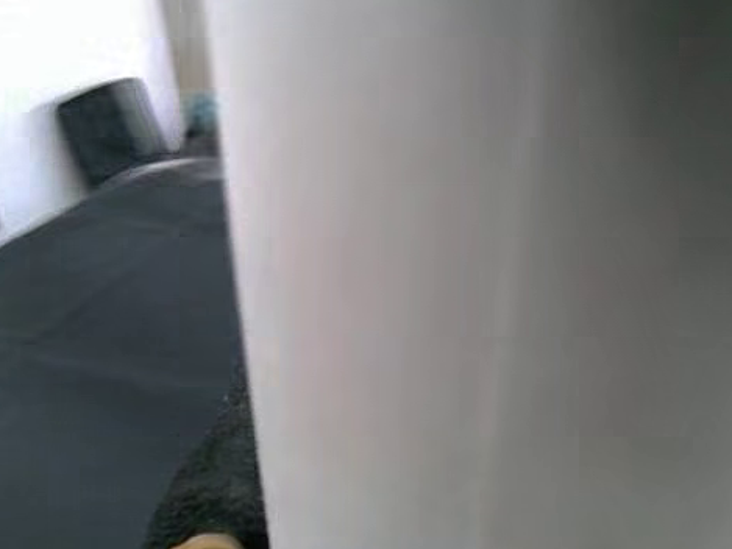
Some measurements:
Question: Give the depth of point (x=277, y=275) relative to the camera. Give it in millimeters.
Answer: 59 millimeters.

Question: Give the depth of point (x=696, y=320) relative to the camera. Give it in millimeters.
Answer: 50 millimeters.

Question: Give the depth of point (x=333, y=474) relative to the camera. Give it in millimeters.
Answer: 61 millimeters.

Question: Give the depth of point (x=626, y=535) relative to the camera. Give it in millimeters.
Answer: 57 millimeters.

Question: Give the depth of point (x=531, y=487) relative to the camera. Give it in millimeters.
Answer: 56 millimeters.

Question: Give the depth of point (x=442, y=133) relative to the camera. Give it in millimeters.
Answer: 49 millimeters.

